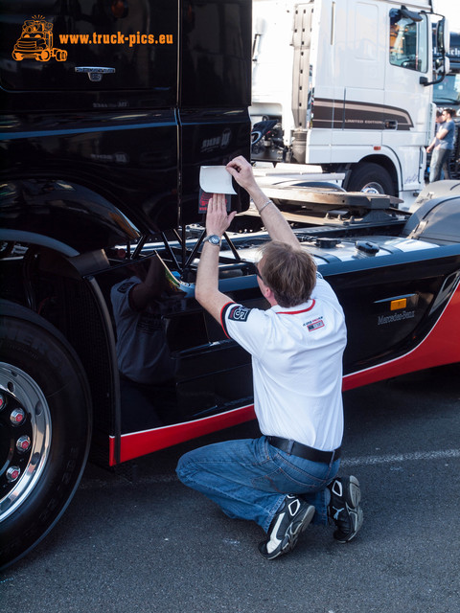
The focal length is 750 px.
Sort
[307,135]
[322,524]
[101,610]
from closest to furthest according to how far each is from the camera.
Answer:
[101,610], [322,524], [307,135]

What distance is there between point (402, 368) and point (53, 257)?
2.13 m

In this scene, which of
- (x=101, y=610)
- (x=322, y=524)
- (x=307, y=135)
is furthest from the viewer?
(x=307, y=135)

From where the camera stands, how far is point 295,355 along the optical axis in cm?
274

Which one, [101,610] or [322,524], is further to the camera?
[322,524]

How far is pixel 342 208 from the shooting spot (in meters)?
5.23

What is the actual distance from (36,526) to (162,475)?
92 centimetres

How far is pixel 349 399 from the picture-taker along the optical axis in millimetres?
4637

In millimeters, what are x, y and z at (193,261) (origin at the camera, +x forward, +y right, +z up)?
(3342, -164, 198)

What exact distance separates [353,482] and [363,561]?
0.30m

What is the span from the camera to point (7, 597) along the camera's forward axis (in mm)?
2576

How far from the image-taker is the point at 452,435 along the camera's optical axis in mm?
4129

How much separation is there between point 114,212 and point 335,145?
7.23m

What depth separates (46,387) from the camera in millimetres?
2648

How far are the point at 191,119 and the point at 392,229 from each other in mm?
2365

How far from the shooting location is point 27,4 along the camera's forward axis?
2.46 metres

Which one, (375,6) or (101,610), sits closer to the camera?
(101,610)

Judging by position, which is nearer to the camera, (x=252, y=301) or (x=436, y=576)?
(x=436, y=576)

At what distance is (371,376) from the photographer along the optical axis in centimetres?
396

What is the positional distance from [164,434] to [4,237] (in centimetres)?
105

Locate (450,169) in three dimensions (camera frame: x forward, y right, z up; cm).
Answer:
(1462, 429, 267)

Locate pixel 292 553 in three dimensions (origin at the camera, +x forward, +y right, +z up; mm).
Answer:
(2938, 245, -963)

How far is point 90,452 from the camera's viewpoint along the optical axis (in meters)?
3.04
